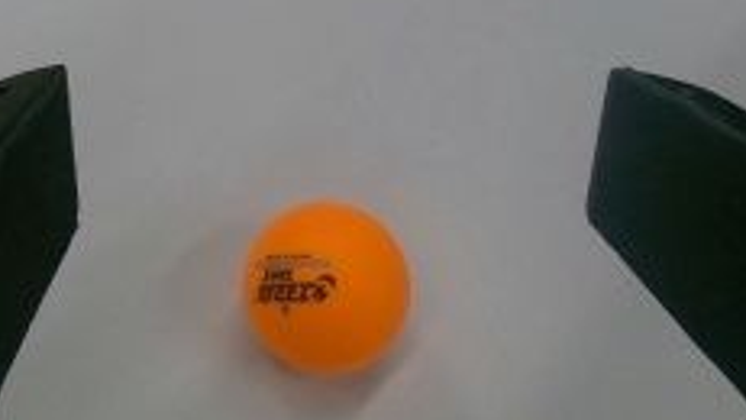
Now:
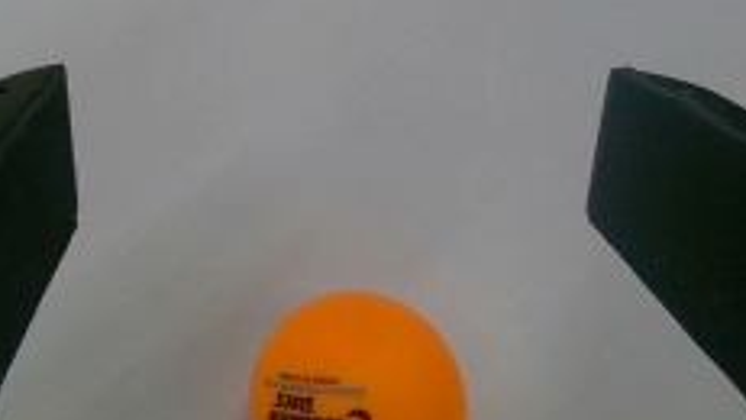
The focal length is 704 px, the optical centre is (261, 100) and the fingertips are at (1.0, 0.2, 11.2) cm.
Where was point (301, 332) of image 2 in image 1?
[283, 227]
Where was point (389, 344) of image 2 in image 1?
[349, 232]
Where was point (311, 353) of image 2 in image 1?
[290, 240]
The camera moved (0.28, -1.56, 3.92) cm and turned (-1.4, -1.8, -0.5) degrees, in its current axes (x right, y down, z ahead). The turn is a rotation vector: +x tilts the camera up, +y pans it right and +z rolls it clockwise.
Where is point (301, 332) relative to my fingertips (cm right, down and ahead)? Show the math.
Match in image 1: (283, 227)
Lens distortion: small
Corrected for the turn = (283, 227) rotated by (1.4, 1.8, 0.5) degrees = (304, 210)
Disparity in y = 210 - 332 = -122 px
Pixels from centre = 210 - 100 = 110 px
Depth = (focal length · move down - pixels from centre · move ahead) / disparity = (704 · (-1.56) - 110 · 3.92) / (-122) = (-1098.24 - 431.2) / (-122) = -1529.44 / (-122) = 12.5 cm
Right of the camera = (x - centre x) · depth / focal length = (301 - 261) · 12.5 / 704 = 0.7 cm
Down from the camera = (y - centre y) · depth / focal length = (332 - 100) · 12.5 / 704 = 4.1 cm
Offset = (right, down, depth) - fingertips = (0.7, 4.1, 12.5) - (1.0, 0.2, 11.2) = (-0.3, 3.9, 1.3) cm
If I closed now, would that point be between the fingertips? no
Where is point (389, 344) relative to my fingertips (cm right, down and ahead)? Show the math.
Match in image 1: (349, 232)
Lens distortion: small
Corrected for the turn = (349, 232) rotated by (1.4, 1.8, 0.5) degrees = (370, 216)
Disparity in y = 216 - 344 = -128 px
Pixels from centre = 216 - 100 = 116 px
Depth = (focal length · move down - pixels from centre · move ahead) / disparity = (704 · (-1.56) - 116 · 3.92) / (-128) = (-1098.24 - 454.72) / (-128) = -1552.96 / (-128) = 12.1 cm
Right of the camera = (x - centre x) · depth / focal length = (389 - 261) · 12.1 / 704 = 2.2 cm
Down from the camera = (y - centre y) · depth / focal length = (344 - 100) · 12.1 / 704 = 4.2 cm
Offset = (right, down, depth) - fingertips = (2.2, 4.2, 12.1) - (1.0, 0.2, 11.2) = (1.2, 4.0, 0.9) cm
If I closed now, would that point be between the fingertips? no
